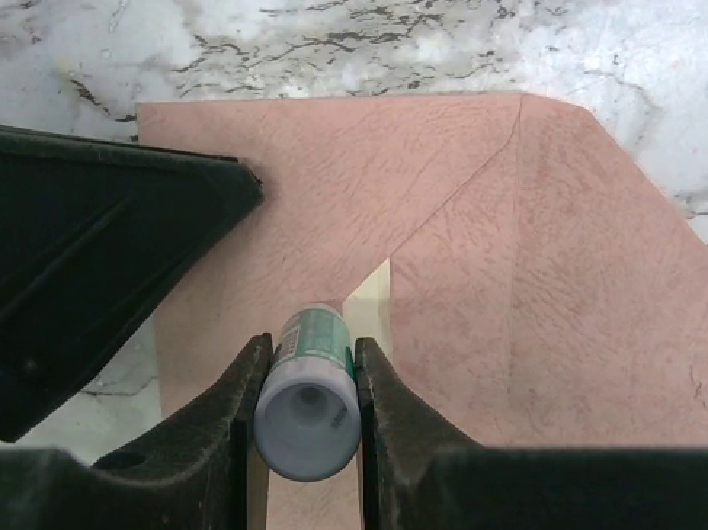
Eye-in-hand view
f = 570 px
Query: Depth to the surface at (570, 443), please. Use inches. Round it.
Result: 7 inches
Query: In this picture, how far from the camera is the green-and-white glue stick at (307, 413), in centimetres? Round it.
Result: 10 centimetres
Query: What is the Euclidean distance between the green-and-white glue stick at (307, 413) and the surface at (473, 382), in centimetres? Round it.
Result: 9 centimetres
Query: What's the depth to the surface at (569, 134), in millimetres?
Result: 160 millimetres
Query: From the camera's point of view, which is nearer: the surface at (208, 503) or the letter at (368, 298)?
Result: the surface at (208, 503)
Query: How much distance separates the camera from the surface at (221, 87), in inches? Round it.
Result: 6 inches
